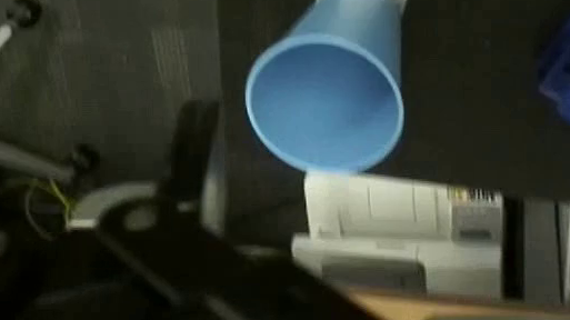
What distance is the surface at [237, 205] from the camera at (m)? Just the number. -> 1.92
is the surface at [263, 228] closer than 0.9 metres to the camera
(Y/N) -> N
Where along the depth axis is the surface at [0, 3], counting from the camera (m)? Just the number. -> 1.84
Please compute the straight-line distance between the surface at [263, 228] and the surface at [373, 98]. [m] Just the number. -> 1.44
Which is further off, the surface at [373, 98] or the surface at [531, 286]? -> surface at [531, 286]
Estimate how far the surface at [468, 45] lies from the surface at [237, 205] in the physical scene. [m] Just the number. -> 1.36
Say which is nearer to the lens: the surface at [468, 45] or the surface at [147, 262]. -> surface at [147, 262]
